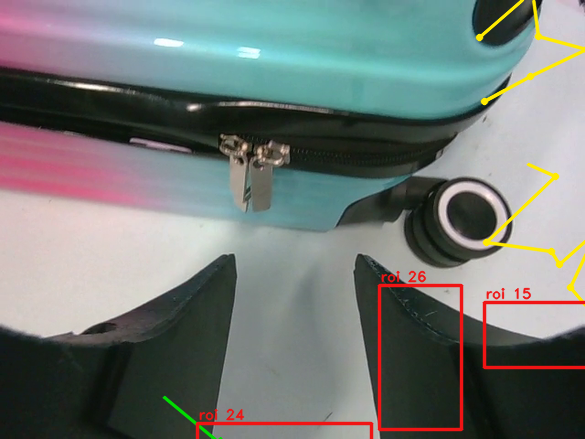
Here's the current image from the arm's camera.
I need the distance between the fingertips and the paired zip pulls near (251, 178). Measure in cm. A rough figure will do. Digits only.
4
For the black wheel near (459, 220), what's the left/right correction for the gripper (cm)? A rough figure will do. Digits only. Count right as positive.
11
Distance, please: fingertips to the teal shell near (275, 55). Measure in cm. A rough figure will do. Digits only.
8
